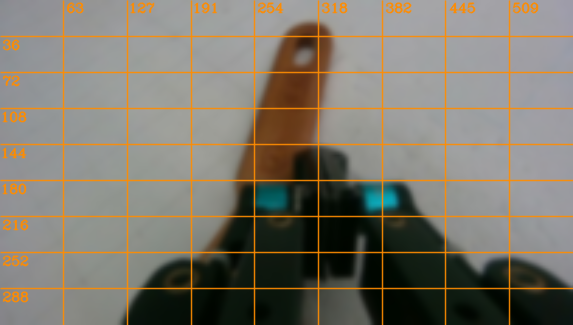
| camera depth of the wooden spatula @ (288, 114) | 11.6 cm |
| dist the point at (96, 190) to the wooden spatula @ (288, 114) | 8.4 cm |
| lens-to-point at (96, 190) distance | 11.9 cm |
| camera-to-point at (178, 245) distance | 10.6 cm |
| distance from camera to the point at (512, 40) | 13.8 cm |
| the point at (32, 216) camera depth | 11.6 cm |
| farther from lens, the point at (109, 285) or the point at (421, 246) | the point at (109, 285) |
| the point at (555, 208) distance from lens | 10.2 cm |
